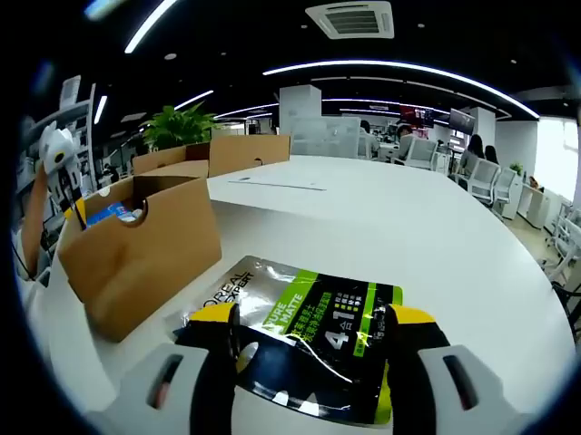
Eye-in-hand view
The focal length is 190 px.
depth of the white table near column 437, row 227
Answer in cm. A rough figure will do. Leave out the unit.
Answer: 25
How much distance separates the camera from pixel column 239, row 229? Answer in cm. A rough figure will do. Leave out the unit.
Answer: 25
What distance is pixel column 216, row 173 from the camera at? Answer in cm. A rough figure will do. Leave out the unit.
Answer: 16
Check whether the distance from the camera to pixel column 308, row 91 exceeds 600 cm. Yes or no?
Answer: No
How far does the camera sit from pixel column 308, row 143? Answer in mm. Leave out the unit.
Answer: 1089
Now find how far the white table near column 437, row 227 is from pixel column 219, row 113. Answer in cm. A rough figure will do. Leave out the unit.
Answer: 583
